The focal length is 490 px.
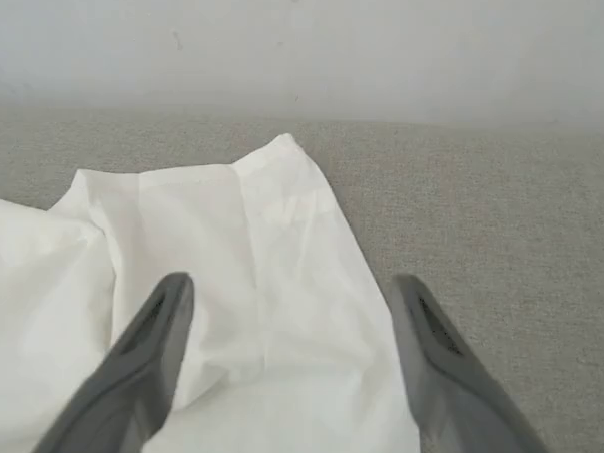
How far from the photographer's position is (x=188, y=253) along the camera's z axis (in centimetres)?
27.9

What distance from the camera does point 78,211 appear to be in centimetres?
30.9

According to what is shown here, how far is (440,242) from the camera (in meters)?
0.307

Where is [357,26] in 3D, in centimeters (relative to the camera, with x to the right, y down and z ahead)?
(5.1, -18.8, 46.3)

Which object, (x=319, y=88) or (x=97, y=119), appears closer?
(x=97, y=119)

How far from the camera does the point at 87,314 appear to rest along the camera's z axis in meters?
0.252

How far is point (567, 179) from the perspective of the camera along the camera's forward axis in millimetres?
345

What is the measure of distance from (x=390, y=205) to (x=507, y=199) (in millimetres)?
79

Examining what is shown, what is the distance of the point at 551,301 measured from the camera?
0.914ft

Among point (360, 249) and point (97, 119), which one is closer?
point (360, 249)

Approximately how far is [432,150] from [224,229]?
0.169m

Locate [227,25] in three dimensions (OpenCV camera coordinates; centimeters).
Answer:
(-7.3, -19.7, 48.0)

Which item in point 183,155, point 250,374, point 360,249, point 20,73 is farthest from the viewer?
point 20,73

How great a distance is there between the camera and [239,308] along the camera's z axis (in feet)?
0.863

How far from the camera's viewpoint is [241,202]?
315mm

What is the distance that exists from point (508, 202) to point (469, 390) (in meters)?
0.275

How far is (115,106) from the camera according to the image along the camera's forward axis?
1.892 ft

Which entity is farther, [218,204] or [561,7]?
[561,7]

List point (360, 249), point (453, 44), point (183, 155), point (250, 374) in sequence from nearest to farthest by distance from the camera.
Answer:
1. point (250, 374)
2. point (360, 249)
3. point (183, 155)
4. point (453, 44)

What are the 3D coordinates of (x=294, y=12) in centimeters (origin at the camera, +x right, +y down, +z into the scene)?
(-0.7, -20.1, 46.1)

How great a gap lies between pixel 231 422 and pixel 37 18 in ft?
1.578

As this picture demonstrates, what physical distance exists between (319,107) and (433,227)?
0.265m

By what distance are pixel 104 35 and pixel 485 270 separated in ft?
1.453
